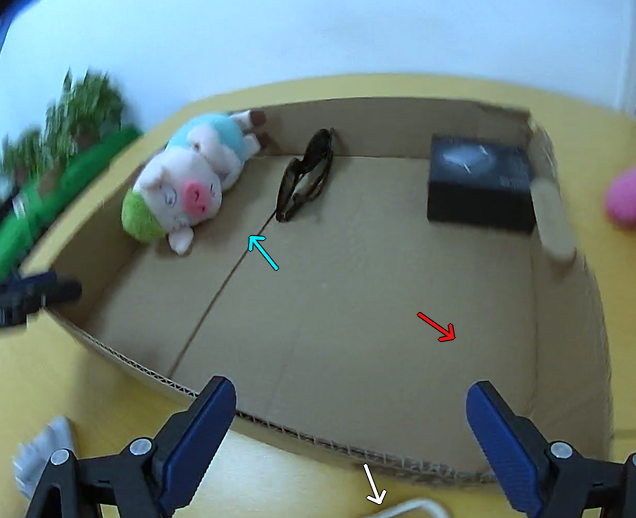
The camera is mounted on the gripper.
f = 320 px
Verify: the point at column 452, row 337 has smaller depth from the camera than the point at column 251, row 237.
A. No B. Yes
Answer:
B
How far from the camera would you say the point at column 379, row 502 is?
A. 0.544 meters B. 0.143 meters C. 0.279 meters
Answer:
B
